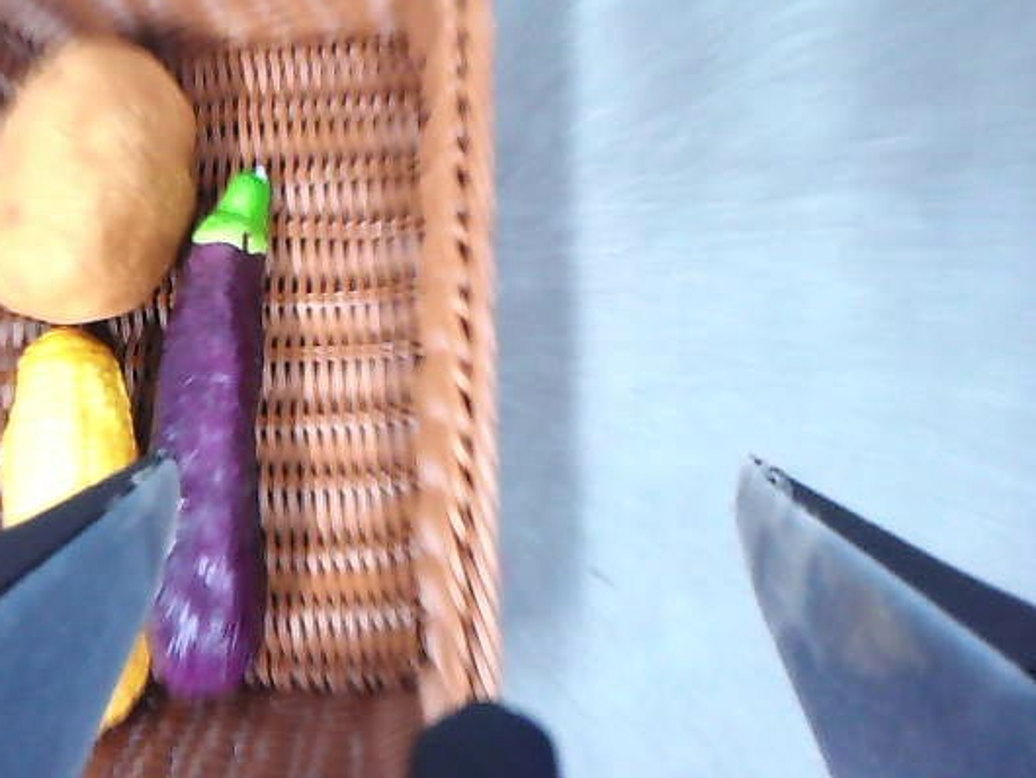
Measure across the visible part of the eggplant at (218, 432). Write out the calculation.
Real size ≈ 3.1 cm
Opposite edges: (153, 431), (257, 433)
Apparent size = √((257 - 153)² + (433 - 431)²) = 104 px
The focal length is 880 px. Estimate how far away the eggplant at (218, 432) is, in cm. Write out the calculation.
Depth = focal length × real size / apparent size = 880 × 3.1 / 104 = 26.2 cm
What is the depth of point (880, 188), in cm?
28.6
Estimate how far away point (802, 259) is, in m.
0.290
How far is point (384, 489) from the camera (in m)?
0.306
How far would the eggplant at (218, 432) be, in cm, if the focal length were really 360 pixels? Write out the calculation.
Depth = focal length × real size / apparent size = 360 × 3.1 / 104 = 10.7 cm
